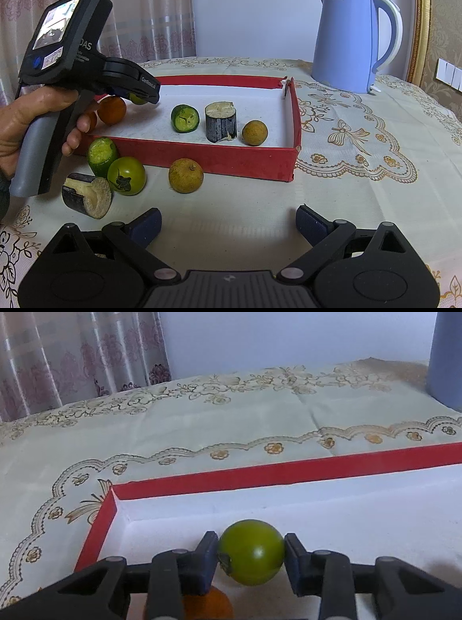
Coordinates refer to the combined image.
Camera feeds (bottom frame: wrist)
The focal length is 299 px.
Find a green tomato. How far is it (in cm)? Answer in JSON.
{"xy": [251, 553], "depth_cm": 13.4}
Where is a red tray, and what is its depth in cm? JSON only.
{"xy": [300, 469], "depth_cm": 20.6}
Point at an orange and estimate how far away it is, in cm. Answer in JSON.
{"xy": [212, 606], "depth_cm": 12.1}
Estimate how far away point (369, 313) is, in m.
0.841
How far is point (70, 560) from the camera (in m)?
0.187
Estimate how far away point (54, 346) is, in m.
0.671
